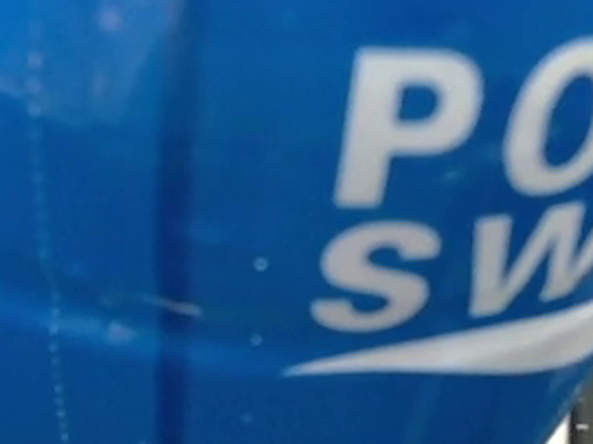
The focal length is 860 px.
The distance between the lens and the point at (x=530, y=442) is 6.4 centimetres.
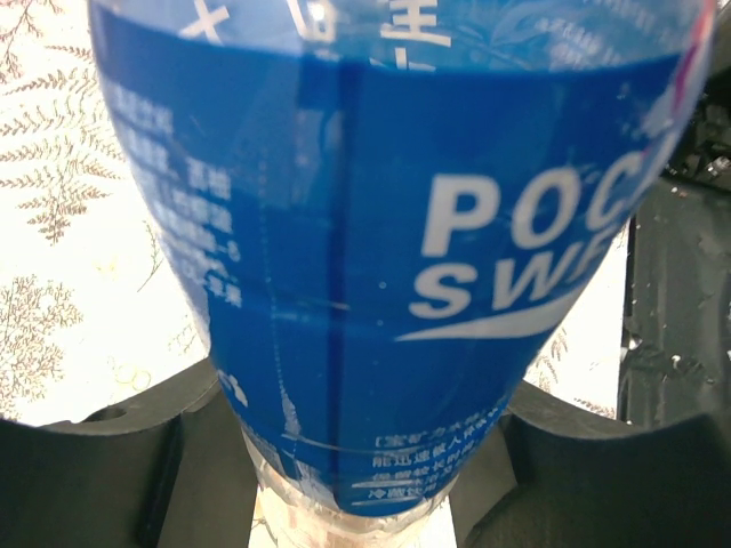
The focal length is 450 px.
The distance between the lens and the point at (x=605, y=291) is 25.3 centimetres.
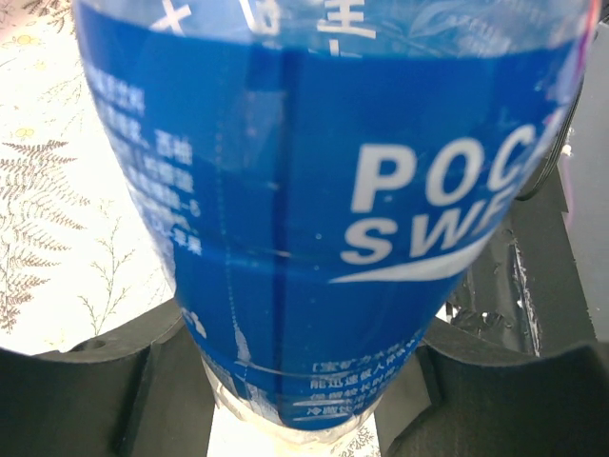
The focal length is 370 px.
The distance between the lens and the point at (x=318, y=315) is 5.5 centimetres.
